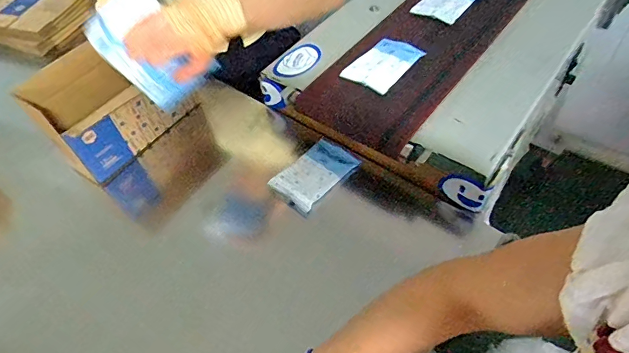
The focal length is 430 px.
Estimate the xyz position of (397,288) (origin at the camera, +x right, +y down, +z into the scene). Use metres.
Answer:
(0.085, 0.115, 0.436)

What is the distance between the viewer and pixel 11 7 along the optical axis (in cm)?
101.8

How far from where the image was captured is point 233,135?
100.3 cm

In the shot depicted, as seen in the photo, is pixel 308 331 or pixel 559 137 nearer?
pixel 308 331

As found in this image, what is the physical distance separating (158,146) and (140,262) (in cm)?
34.7

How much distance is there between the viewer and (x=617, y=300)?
9.85 inches

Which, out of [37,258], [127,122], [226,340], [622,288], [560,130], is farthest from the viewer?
[560,130]

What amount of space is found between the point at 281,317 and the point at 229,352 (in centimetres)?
15.3

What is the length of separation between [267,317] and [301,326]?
8.7 cm

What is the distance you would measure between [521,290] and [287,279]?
727mm

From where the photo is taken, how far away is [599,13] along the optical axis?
1.291 meters

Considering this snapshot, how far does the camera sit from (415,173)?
66.6 centimetres

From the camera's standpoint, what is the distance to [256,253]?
1017 mm

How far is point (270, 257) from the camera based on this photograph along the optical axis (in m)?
1.016

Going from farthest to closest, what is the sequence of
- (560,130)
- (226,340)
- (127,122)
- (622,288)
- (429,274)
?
(560,130), (226,340), (127,122), (429,274), (622,288)

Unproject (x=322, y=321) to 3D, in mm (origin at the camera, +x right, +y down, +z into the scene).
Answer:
(19, 353, 1036)

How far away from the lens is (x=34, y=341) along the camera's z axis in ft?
3.221

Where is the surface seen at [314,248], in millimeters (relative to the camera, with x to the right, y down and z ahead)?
(0, 166, 980)

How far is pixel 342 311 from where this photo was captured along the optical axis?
40.09 inches

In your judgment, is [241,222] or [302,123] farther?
[241,222]

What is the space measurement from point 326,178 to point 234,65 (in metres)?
0.374

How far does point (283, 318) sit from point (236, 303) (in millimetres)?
120

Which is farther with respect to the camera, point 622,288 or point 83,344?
point 83,344
